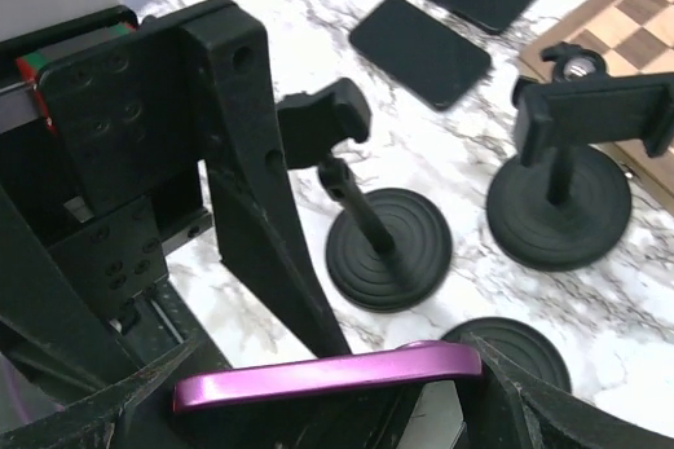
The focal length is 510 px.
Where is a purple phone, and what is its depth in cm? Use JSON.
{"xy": [421, 361], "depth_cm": 10.6}
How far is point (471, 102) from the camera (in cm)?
46.8
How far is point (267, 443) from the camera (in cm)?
12.4
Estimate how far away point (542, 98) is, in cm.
23.2
